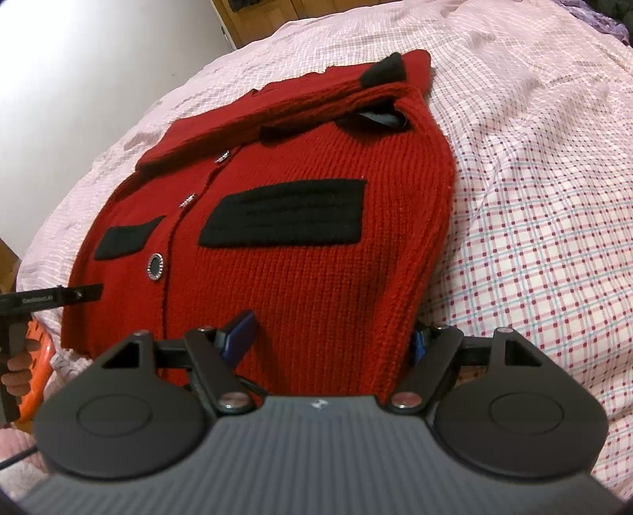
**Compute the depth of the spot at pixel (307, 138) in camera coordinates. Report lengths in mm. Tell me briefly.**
The estimated depth of the spot at pixel (307, 138) from the camera is 249 millimeters.

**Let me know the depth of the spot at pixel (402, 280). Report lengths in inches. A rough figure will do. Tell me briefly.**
From the lens, the spot at pixel (402, 280) is about 5 inches away.

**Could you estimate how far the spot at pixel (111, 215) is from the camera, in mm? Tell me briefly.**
The spot at pixel (111, 215) appears at a camera distance of 321 millimeters.

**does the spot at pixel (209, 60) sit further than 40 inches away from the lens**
yes

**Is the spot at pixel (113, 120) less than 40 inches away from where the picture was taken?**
no

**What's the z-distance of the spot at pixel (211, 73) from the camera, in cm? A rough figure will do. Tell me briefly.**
The distance from the camera to the spot at pixel (211, 73) is 94 centimeters.

